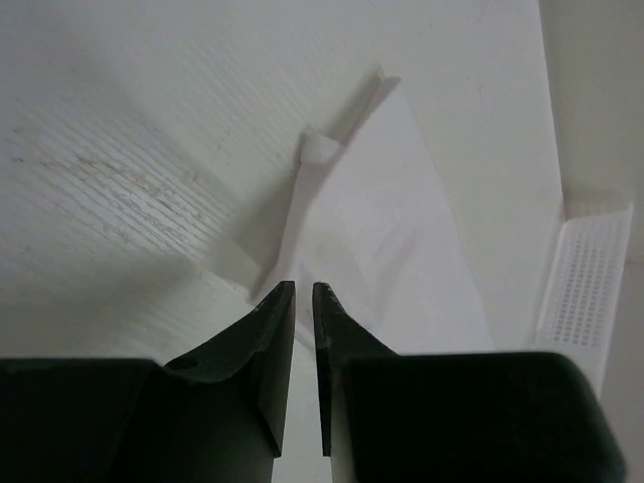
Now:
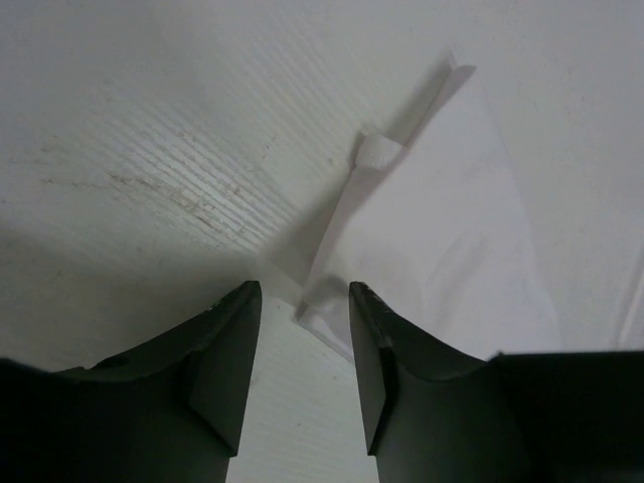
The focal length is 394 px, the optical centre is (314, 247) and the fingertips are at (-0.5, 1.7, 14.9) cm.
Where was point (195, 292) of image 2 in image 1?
[158, 271]
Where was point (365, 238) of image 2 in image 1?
[319, 228]
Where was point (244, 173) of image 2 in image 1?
[201, 162]
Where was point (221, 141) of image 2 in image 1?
[180, 131]
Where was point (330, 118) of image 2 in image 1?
[277, 117]
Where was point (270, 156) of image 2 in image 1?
[224, 148]
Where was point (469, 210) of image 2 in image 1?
[401, 205]
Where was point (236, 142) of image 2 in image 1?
[194, 133]
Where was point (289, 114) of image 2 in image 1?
[240, 111]
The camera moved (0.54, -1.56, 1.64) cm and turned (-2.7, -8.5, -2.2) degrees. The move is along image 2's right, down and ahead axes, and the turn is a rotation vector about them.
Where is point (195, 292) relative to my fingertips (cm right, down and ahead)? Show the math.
Match in image 1: (158, 271)
Lens distortion: small
Corrected for the turn = (158, 271) rotated by (2.7, 8.5, 2.2) degrees = (222, 247)
Shift in y = 247 − 292 = -45 px
Pixels from centre = 247 − 247 = 0 px
Depth = (focal length × move down − pixels from centre × move ahead) ÷ shift = (394 × (-1.56) − 0 × 1.64) ÷ (-45) = (-614.64 − 0) ÷ (-45) = -614.64 ÷ (-45) = 13.7 cm
Right of the camera = (x − centre x) × depth ÷ focal length = (195 − 314) × 13.7 ÷ 394 = -4.1 cm
Down from the camera = (y − centre y) × depth ÷ focal length = (292 − 247) × 13.7 ÷ 394 = 1.6 cm
From the fingertips = (right, down, depth) − fingertips = (-4.1, 1.6, 13.7) − (-0.5, 1.7, 14.9) = (-3.6, -0.1, -1.2) cm
If I closed now, would that point be between the fingertips? maybe
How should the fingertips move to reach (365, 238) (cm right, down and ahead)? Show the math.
Match in image 1: (319, 228)
Lens distortion: small
Corrected for the turn = (319, 228) rotated by (2.7, 8.5, 2.2) degrees = (379, 210)
Shift in y = 210 − 238 = -28 px
Pixels from centre = 210 − 247 = -37 px
Depth = (focal length × move down − pixels from centre × move ahead) ÷ shift = (394 × (-1.56) − (-37) × 1.64) ÷ (-28) = (-614.64 − (-60.68)) ÷ (-28) = -553.96 ÷ (-28) = 19.8 cm
Right of the camera = (x − centre x) × depth ÷ focal length = (365 − 314) × 19.8 ÷ 394 = 2.6 cm
Down from the camera = (y − centre y) × depth ÷ focal length = (238 − 247) × 19.8 ÷ 394 = -0.5 cm
From the fingertips = (right, down, depth) − fingertips = (2.6, -0.5, 19.8) − (-0.5, 1.7, 14.9) = (3.1, -2.2, 4.9) cm
If I closed now, would that point be between the fingertips? no
